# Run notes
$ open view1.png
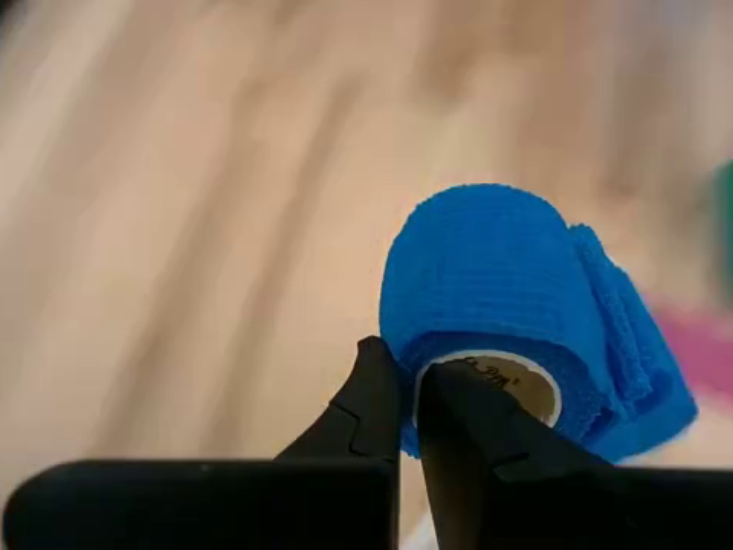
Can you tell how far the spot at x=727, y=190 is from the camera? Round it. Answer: 35 cm.
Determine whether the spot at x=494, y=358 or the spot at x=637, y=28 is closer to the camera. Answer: The spot at x=494, y=358.
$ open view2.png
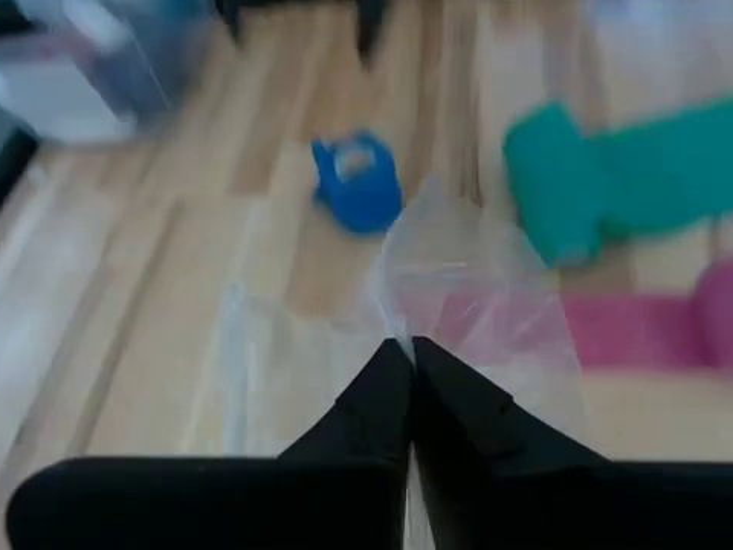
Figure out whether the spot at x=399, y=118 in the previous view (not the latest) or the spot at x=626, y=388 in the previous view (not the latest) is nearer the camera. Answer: The spot at x=626, y=388 in the previous view (not the latest).
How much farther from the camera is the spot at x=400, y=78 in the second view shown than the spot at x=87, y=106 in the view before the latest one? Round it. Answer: 20 cm.
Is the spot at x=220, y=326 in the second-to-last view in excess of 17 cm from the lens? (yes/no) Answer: Yes.
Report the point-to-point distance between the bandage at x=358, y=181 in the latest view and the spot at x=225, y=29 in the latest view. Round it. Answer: 38 cm.
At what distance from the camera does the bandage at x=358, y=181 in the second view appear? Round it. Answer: 35 cm.
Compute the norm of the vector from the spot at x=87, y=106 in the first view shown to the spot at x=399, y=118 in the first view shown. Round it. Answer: 19 cm.
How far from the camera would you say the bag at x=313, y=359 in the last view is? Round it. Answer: 32 cm.
